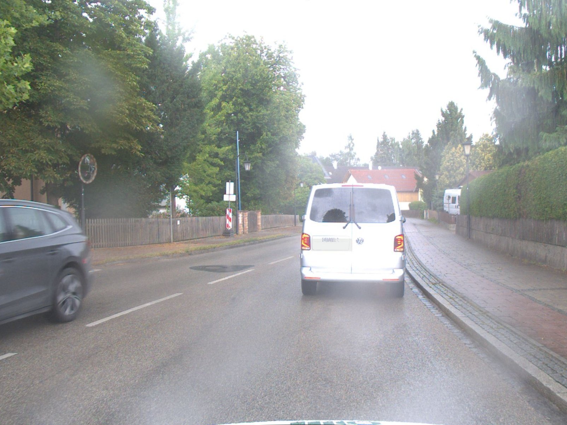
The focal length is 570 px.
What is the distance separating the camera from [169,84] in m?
21.3

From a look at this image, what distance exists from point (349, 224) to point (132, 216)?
14.2 m

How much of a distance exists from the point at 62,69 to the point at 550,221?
1421cm

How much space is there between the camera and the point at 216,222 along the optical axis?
30552mm

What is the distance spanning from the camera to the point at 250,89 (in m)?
40.1

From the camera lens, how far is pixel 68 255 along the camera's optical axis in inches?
309

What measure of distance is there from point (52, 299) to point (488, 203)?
16413 mm

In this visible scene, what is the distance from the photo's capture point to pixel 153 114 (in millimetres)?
20609

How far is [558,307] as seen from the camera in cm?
795

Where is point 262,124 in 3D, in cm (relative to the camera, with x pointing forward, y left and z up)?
(3974, 145, 581)

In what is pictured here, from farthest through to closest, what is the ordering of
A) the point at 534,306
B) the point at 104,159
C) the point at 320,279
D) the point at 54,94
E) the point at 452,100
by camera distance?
1. the point at 452,100
2. the point at 104,159
3. the point at 54,94
4. the point at 320,279
5. the point at 534,306

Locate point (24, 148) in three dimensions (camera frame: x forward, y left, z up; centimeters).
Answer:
(1658, 735, 173)

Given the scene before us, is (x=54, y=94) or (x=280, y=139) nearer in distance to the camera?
(x=54, y=94)

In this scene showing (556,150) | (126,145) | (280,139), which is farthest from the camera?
(280,139)

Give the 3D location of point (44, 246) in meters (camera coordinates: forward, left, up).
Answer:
(7.41, 3.04, -0.41)

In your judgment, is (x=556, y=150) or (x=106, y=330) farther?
(x=556, y=150)

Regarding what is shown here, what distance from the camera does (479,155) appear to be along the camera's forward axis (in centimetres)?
5093

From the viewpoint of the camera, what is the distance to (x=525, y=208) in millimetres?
15085

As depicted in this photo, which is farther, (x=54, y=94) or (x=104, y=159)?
(x=104, y=159)

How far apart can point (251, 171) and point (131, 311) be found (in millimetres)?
30126

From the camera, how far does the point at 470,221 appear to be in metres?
25.6

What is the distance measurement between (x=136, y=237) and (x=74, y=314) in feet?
45.4

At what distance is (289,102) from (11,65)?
34.9 meters
